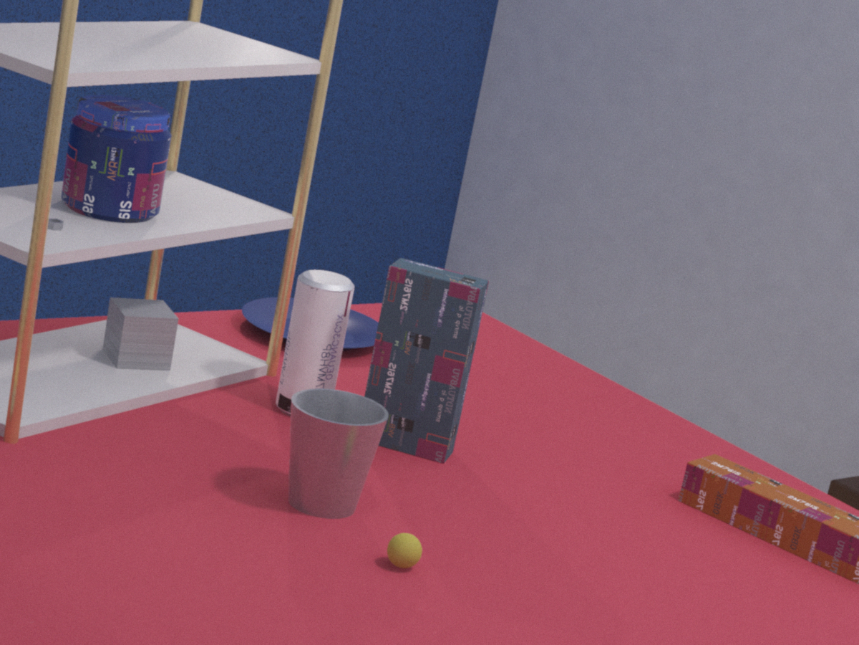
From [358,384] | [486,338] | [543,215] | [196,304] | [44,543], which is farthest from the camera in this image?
[543,215]

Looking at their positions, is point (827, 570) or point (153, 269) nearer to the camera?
point (827, 570)

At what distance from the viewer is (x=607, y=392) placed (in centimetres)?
204.9

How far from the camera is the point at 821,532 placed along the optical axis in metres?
1.682

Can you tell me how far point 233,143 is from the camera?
4571 millimetres

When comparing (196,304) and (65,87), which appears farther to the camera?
(196,304)

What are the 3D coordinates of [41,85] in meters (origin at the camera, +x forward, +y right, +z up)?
(4.133, -0.842, 0.513)

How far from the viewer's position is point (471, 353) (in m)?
1.742

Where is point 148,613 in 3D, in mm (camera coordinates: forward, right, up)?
(1356, -200, -207)

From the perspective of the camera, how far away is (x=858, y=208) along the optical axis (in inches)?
170.39

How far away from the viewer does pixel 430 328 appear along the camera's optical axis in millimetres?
1722

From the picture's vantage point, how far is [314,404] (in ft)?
5.283

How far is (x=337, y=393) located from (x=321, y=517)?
109 millimetres

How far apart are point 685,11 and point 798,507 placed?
3075mm

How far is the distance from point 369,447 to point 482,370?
0.489 m

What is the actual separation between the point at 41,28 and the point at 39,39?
2.14 inches

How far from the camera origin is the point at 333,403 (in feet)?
5.304
